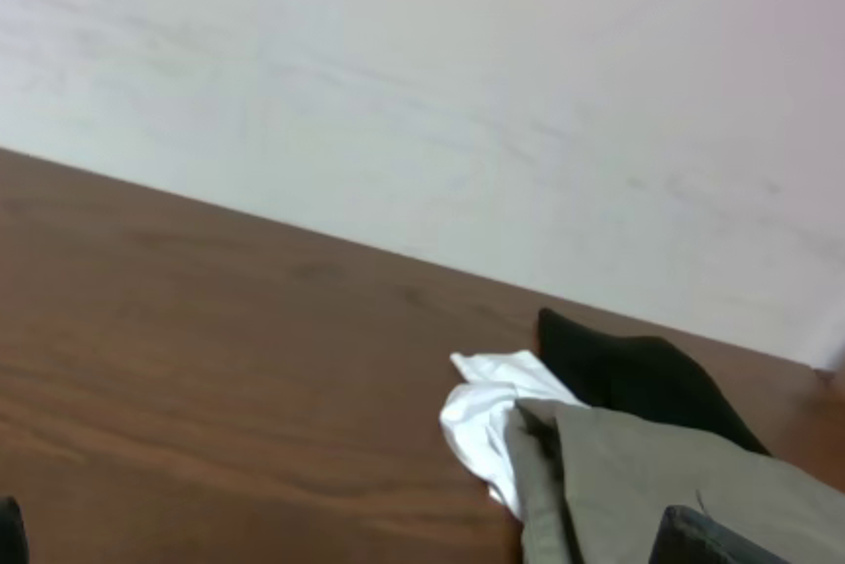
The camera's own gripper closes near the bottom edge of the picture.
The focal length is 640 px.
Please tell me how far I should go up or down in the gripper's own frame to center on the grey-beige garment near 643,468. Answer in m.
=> Move the gripper 0.14 m down.
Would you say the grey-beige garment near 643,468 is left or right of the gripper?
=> Right, that's it.
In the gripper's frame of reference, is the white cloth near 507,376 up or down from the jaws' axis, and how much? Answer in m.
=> It's 0.16 m down in the gripper's frame.
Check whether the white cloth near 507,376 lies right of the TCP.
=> Yes
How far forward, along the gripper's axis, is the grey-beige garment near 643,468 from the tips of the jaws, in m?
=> Roughly 0.20 m ahead of the tips.
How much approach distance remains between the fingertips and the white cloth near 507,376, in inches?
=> About 13 in along the axis.
